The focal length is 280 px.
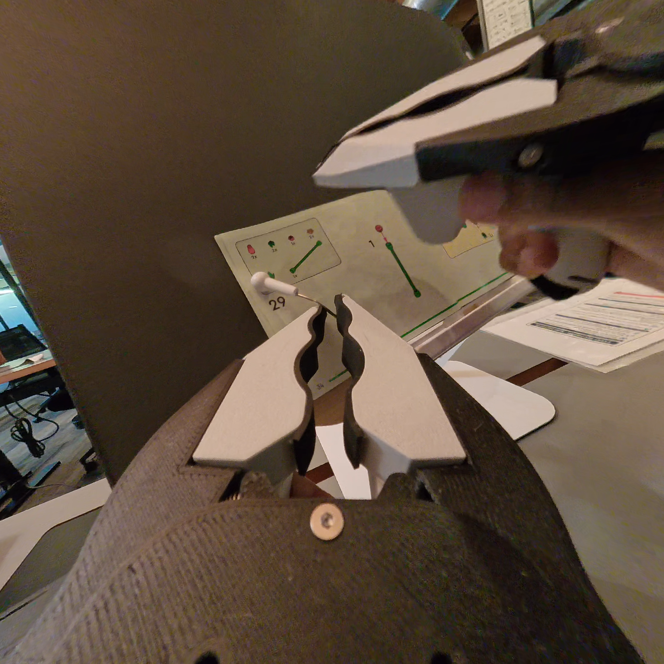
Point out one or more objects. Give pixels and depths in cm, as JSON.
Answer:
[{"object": "dark panel", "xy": [180, 144], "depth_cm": 15.3}, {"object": "printed paper", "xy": [592, 323], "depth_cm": 39.9}, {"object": "white stand", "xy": [503, 402], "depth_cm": 29.9}, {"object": "grey table", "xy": [592, 467], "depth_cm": 21.2}, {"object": "instruction sheet", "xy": [359, 269], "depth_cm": 17.5}]

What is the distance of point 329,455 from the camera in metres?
0.299

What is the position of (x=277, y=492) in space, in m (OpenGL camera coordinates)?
(-0.015, -0.043, -0.074)

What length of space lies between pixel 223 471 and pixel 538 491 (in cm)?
6.8

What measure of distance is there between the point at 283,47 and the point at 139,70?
0.103 m

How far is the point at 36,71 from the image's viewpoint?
13.7cm

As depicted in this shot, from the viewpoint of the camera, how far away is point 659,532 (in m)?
0.166

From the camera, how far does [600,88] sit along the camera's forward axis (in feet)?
0.250

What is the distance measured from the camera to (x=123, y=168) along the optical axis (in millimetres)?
138

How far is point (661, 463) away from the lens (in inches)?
7.90

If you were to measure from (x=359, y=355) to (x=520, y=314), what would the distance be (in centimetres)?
51.1

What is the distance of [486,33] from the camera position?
159.6 cm

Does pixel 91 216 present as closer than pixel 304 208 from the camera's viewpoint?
Yes

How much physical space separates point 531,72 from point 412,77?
0.174 metres

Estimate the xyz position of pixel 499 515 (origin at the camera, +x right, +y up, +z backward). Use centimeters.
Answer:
(3.3, -3.6, -5.5)

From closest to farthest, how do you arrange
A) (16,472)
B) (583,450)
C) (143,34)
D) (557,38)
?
(557,38), (143,34), (583,450), (16,472)

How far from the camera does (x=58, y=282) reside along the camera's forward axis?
11.6 cm

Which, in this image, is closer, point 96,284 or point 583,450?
point 96,284
